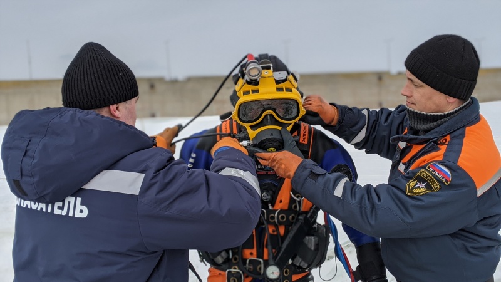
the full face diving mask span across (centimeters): 22
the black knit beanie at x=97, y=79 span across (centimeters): 19
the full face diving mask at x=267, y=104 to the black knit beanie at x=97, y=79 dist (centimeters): 62
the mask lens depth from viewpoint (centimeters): 196
